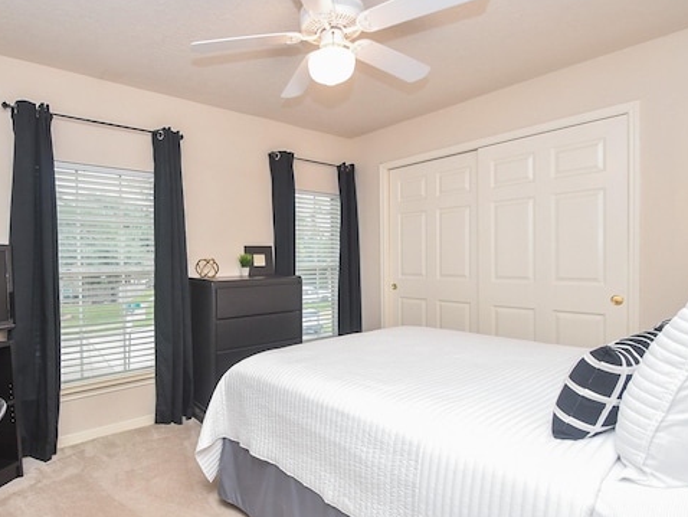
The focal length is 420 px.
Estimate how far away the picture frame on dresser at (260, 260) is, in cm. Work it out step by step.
Endpoints: (258, 245), (258, 276)
Actual size ~ 27.3 cm
Size in the image = 276 - 245 = 31 px
Distance from the camera = focal length * actual size / size in the image = 420 * 27.3 / 31 = 369.9 cm
